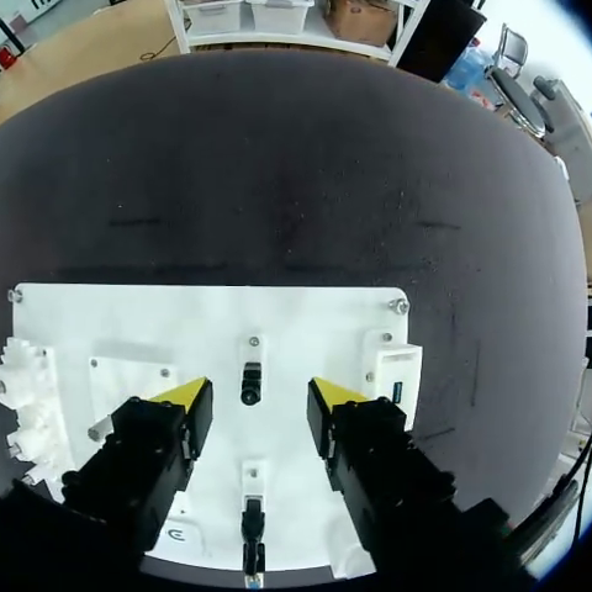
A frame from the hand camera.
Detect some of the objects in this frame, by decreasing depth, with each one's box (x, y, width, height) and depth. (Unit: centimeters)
metal screw: [388, 298, 21, 16]; 14.0 cm
white plastic board: [12, 284, 396, 287]; 13.8 cm

